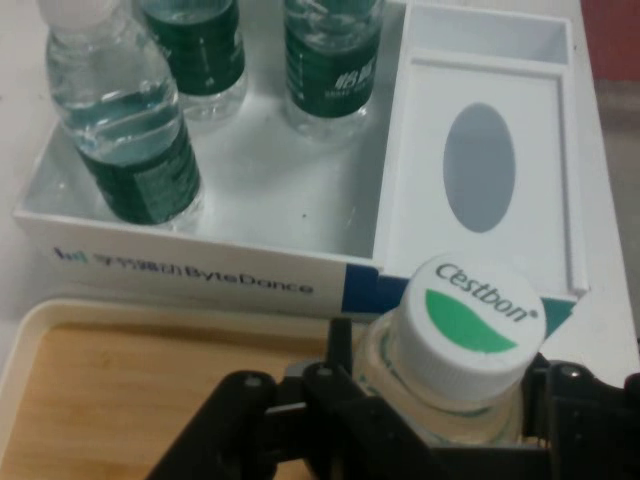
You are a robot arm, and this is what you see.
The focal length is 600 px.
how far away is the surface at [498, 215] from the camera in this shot About 33.1 centimeters.
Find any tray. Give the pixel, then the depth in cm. [120, 400], 35.3 centimeters
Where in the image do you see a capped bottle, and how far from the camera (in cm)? [471, 335], 13.4 centimeters
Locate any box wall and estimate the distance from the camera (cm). [200, 271], 35.1 centimeters
